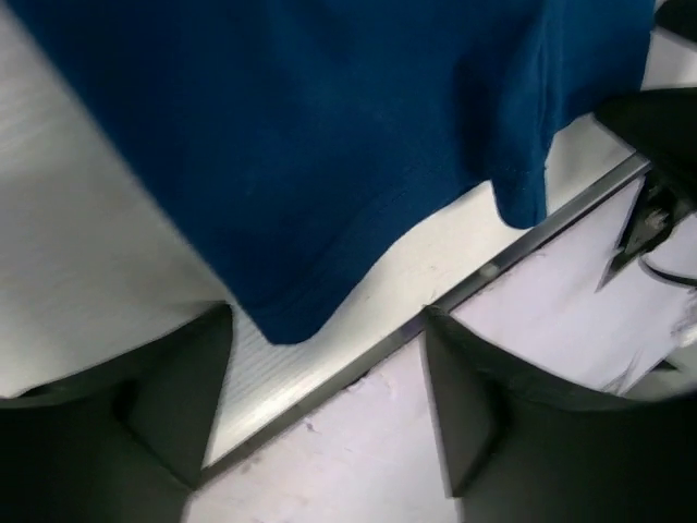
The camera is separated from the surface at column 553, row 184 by 8.8 inches.
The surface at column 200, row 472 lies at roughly 4.5 inches from the camera.
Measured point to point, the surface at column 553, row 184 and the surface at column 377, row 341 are 4.9 inches apart.
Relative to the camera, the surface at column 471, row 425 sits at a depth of 3.4 inches.
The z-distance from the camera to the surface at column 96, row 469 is 2.6 inches.
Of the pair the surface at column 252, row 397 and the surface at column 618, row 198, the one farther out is the surface at column 618, row 198.
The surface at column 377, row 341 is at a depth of 8.4 inches.
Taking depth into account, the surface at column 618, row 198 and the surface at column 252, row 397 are 9.9 inches apart.
